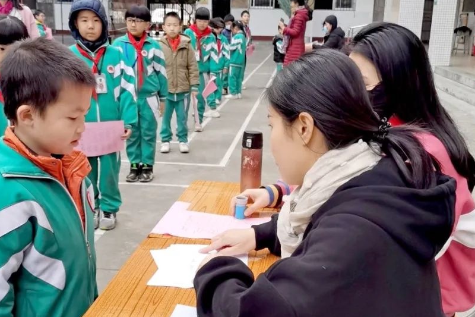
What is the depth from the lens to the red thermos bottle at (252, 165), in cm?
186.6
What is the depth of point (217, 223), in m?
1.616
